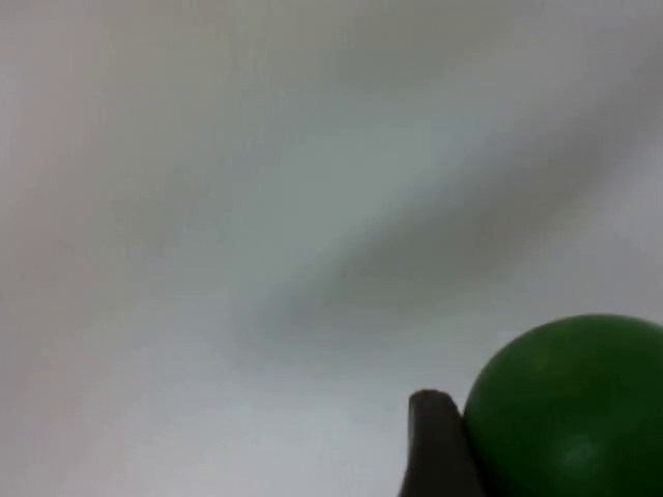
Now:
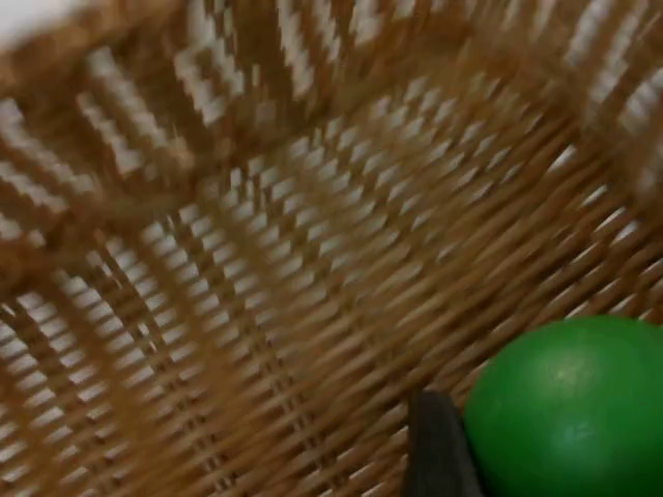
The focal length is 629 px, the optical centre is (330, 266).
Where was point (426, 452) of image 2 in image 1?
on the gripper
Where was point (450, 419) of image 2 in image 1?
on the gripper
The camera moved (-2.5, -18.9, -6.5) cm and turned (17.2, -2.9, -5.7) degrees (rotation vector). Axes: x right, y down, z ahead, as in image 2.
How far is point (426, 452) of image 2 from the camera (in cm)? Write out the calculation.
Match in image 1: it moves with the camera, so can't triangulate
Depth by eye: about 9.2 cm
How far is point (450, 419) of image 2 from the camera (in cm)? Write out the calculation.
Match in image 1: it moves with the camera, so can't triangulate
Depth by eye: about 10.3 cm
